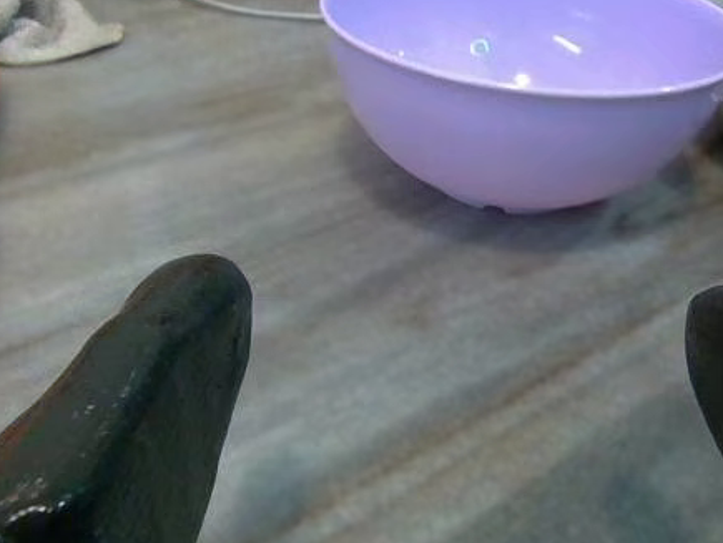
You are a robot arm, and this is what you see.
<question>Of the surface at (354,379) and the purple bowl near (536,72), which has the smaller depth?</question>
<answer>It looks like the surface at (354,379) is nearer.</answer>
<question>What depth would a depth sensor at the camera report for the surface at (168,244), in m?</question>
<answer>It's 0.218 m away.</answer>
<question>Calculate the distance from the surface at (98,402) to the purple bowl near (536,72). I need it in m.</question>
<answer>0.248 m or so.</answer>
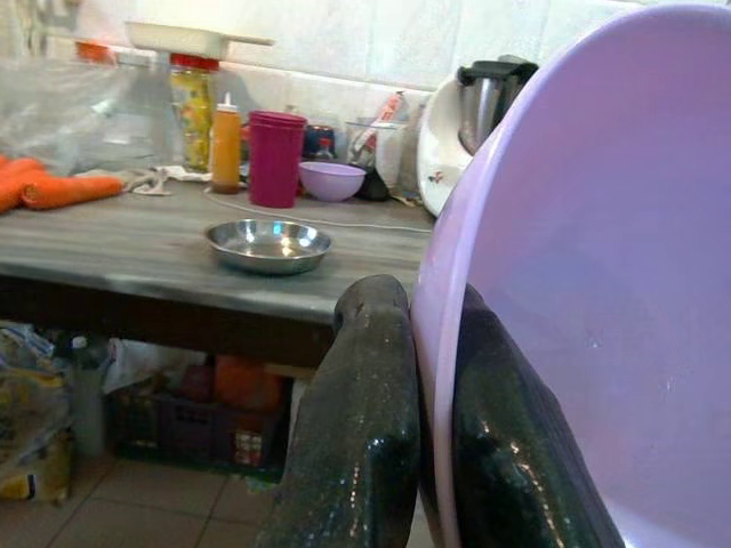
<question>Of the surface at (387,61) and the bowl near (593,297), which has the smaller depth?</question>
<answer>It looks like the bowl near (593,297) is nearer.</answer>
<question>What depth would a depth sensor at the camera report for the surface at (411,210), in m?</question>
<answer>It's 0.936 m away.</answer>
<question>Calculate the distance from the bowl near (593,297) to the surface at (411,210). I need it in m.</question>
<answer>0.817 m or so.</answer>
